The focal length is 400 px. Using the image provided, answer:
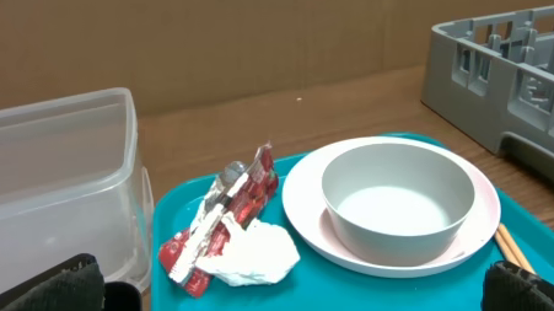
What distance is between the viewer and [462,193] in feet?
1.056

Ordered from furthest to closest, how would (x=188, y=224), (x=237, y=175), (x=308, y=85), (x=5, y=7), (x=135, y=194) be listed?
(x=308, y=85) > (x=5, y=7) > (x=188, y=224) > (x=237, y=175) > (x=135, y=194)

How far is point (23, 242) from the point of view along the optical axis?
0.879 feet

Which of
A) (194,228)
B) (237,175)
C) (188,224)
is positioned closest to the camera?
(194,228)

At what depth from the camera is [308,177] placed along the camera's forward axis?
38.9 cm

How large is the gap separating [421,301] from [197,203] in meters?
0.225

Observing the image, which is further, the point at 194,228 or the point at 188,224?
the point at 188,224

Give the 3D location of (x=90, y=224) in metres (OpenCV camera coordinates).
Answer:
(-0.125, 0.046, 0.275)

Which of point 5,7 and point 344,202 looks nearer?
point 344,202

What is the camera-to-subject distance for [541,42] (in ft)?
1.797

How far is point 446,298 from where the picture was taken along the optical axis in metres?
0.282

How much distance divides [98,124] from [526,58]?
56.1cm

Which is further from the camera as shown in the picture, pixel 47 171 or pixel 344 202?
pixel 47 171

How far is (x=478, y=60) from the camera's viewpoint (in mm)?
430

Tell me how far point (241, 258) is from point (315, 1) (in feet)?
1.372

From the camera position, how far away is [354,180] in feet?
1.208

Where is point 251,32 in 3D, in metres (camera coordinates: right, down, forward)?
(-0.037, -0.181, 0.580)

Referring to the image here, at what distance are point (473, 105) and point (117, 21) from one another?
0.467m

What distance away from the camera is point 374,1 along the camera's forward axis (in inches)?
23.46

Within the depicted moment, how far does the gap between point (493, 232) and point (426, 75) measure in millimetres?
289

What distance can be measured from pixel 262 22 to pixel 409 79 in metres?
0.250

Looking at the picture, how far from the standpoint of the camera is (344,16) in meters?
0.597

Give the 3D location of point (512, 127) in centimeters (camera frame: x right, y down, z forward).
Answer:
(24.2, -2.9, 39.6)
